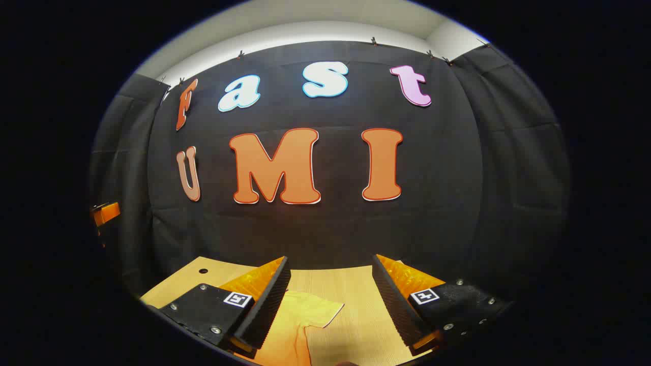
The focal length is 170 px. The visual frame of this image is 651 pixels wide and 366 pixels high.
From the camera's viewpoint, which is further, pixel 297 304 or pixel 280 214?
pixel 280 214

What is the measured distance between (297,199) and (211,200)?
1.358ft

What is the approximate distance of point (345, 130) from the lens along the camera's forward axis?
0.571m

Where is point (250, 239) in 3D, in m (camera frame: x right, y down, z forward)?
(-0.332, 0.261, 0.631)

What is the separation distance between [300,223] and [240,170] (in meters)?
0.335

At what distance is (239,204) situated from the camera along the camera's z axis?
60.2cm

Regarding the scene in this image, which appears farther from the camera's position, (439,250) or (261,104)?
(439,250)

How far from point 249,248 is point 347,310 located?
0.513m

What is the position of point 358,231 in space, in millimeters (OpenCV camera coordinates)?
(130, 198, 624)

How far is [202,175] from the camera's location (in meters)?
0.584

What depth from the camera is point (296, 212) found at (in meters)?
0.603

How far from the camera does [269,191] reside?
583 millimetres

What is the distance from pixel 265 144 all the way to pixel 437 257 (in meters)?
1.023

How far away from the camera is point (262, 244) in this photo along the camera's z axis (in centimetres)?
63.5

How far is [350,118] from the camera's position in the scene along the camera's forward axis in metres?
0.569

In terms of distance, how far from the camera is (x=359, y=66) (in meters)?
0.543

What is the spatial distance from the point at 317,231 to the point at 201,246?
65.6cm

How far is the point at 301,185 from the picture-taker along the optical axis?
58.1 cm

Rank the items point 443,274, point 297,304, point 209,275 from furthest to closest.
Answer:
1. point 443,274
2. point 209,275
3. point 297,304

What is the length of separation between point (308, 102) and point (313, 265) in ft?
2.569

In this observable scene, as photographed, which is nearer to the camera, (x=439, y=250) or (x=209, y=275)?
(x=209, y=275)

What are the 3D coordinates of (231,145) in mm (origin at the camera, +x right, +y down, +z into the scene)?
(-388, -193, 564)

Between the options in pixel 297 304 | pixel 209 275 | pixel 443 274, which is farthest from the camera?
pixel 443 274
